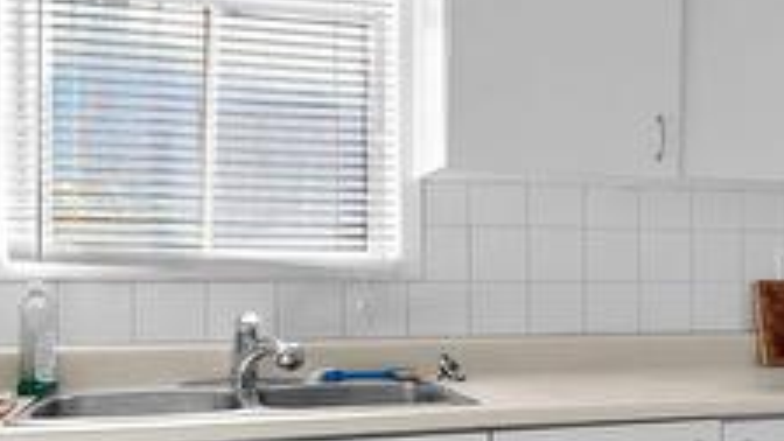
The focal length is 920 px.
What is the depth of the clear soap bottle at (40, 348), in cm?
208.0
